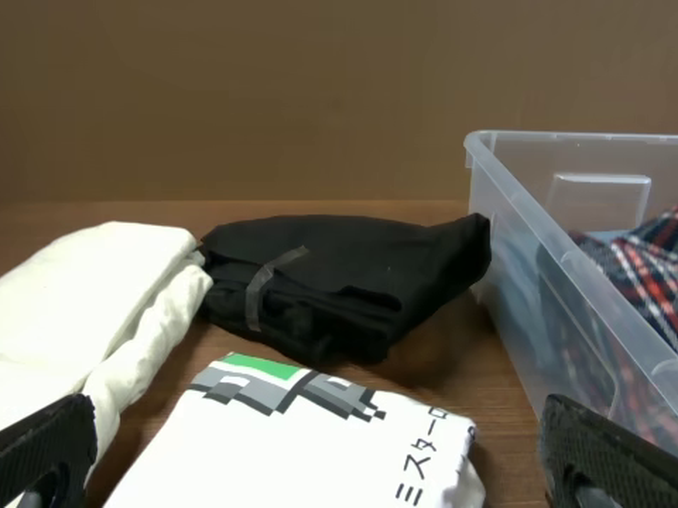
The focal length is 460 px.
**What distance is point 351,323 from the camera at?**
32.4 cm

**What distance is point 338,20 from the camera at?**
51.8 cm

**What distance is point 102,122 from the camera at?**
55.6 cm

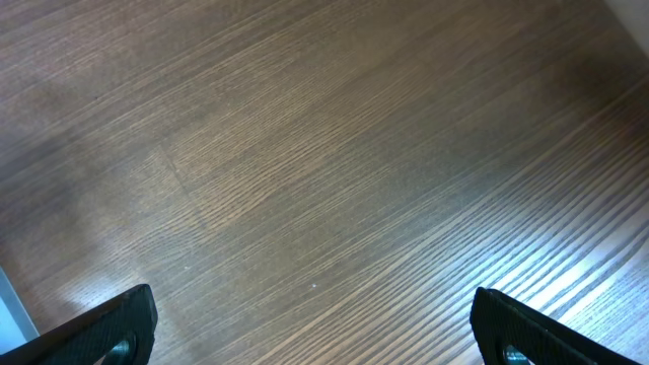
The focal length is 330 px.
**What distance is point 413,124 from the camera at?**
33.3 cm

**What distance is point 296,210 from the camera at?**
31.5 cm

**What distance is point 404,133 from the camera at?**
33.2 cm

